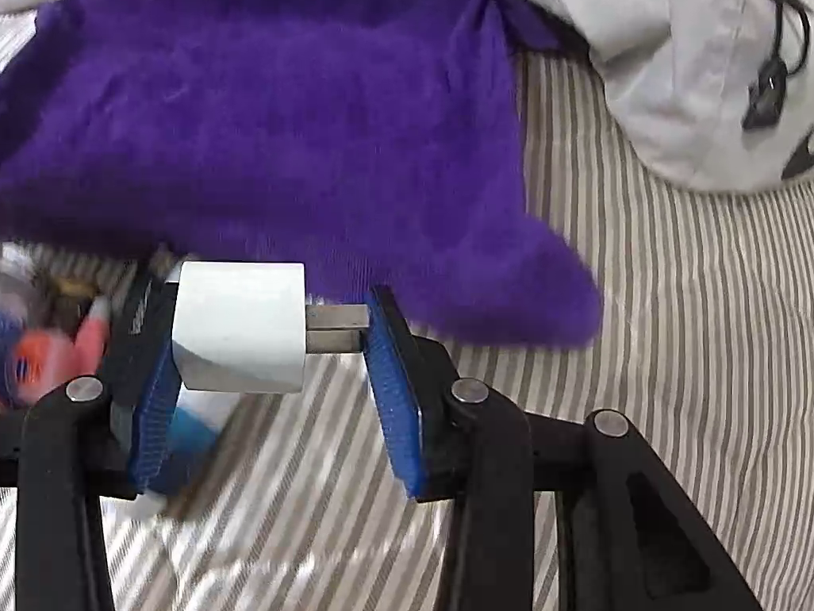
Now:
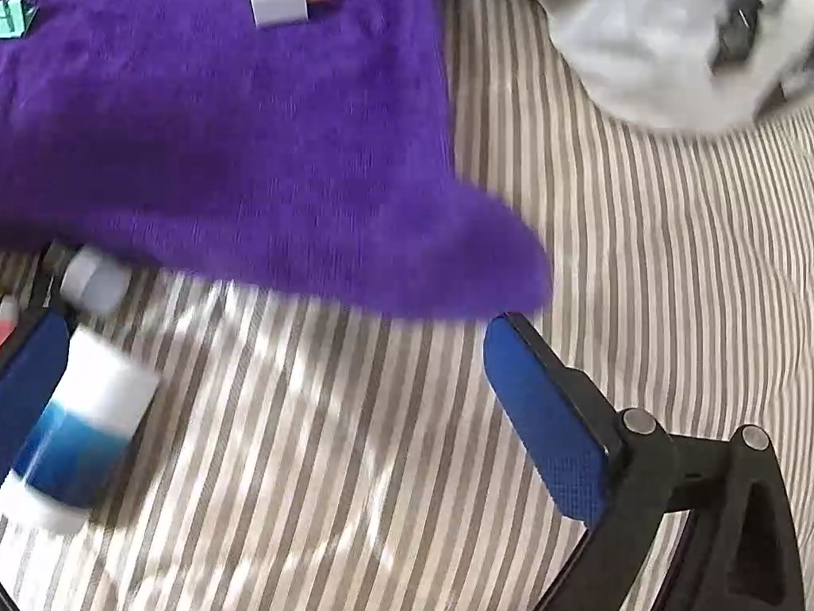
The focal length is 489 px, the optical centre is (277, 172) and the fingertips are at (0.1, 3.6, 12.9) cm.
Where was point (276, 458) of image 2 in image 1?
[352, 458]
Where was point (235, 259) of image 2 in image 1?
[333, 269]
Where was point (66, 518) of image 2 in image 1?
[142, 503]
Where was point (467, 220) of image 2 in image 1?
[534, 255]
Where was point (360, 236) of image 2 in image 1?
[439, 263]
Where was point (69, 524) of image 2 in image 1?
[139, 514]
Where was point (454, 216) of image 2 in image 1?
[523, 251]
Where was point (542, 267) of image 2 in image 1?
[594, 301]
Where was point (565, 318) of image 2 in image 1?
[612, 347]
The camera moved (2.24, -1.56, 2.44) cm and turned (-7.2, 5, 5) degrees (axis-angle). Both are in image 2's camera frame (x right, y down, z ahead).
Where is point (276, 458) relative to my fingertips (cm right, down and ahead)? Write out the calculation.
Match in image 1: (352, 458)
Lens distortion: large, but it has little effect on this depth
Without the rotation = (352, 458) rotated by (7.2, -5, -5) degrees = (326, 373)
Disparity in y = 373 - 458 = -85 px
Pixels from centre = 373 - 172 = 201 px
Depth = (focal length * move down - pixels from centre * move ahead) / disparity = (489 * (-1.56) - 201 * 2.44) / (-85) = (-762.84 - 490.44) / (-85) = -1253.28 / (-85) = 14.7 cm
Right of the camera ≈ -0.1 cm
Down from the camera ≈ 9.8 cm
From the fingertips = (right, down, depth) - fingertips = (-0.1, 9.8, 14.7) - (0.1, 3.6, 12.9) = (-0.2, 6.2, 1.8) cm
Between the fingers? no
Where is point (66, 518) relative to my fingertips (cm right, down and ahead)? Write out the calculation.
Match in image 1: (142, 503)
Lens distortion: too large to triangulate
Estimated depth ≈ 12.8 cm
Right of the camera ≈ -7.4 cm
Down from the camera ≈ 12.2 cm
From the fingertips = (right, down, depth) - fingertips = (-7.4, 12.2, 12.8) - (0.1, 3.6, 12.9) = (-7.5, 8.6, -0.1) cm
Between the fingers? no
